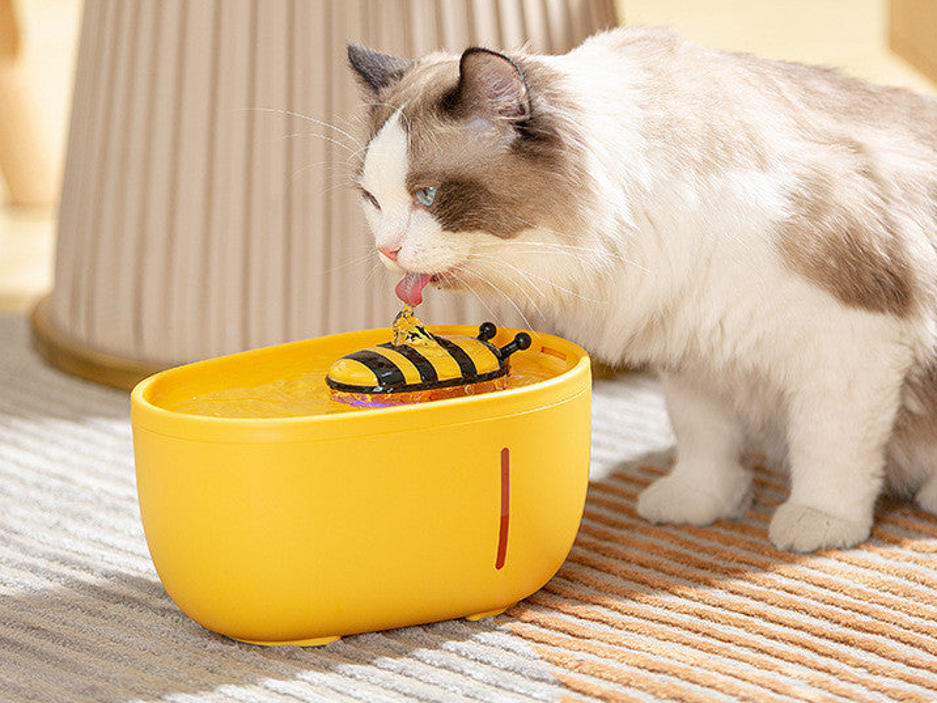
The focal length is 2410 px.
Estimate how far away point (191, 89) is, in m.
1.429
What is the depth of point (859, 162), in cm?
118.4
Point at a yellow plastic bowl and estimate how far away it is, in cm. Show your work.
Location: (359, 496)
Opposite edges: (143, 512), (586, 481)
Apparent size = sqrt((586 - 143)^2 + (512 - 481)^2) = 444 px
Real size: about 20.0 cm
Depth = focal length * real size / apparent size = 2410 * 20.0 / 444 = 108.6 cm
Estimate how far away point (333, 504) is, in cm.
106.7
